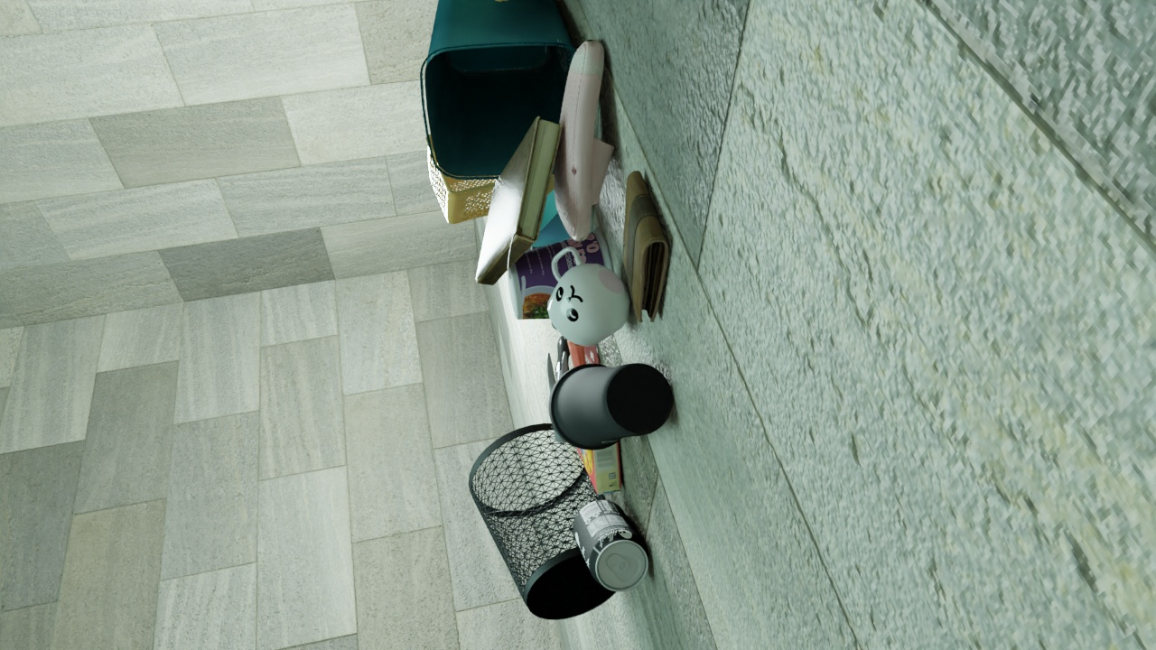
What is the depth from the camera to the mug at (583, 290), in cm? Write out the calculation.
Edges: (577, 249), (577, 345)
Physical size parallel to the image plane ≈ 11.2 cm
Size in pixels = 345 - 249 = 96 px
Focal length ≈ 830 px
Distance = focal length × physical size / size in pixels = 830 × 11.2 / 96 = 96.8 cm
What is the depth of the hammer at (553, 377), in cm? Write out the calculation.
Edges: (557, 341), (562, 443)
Physical size parallel to the image plane ≈ 16.3 cm
Size in pixels = √((562 - 557)² + (443 - 341)²) = 102 px
Distance = focal length × physical size / size in pixels = 830 × 16.3 / 102 = 132.6 cm
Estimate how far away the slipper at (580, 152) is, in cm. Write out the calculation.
Edges: (597, 41), (575, 240)
Physical size parallel to the image plane ≈ 22.4 cm
Size in pixels = √((597 - 575)² + (240 - 41)²) = 200 px
Distance = focal length × physical size / size in pixels = 830 × 22.4 / 200 = 93.0 cm
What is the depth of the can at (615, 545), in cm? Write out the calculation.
Edges: (584, 505), (634, 586)
Physical size parallel to the image plane ≈ 13.0 cm
Size in pixels = √((634 - 584)² + (586 - 505)²) = 95 px
Distance = focal length × physical size / size in pixels = 830 × 13.0 / 95 = 113.6 cm
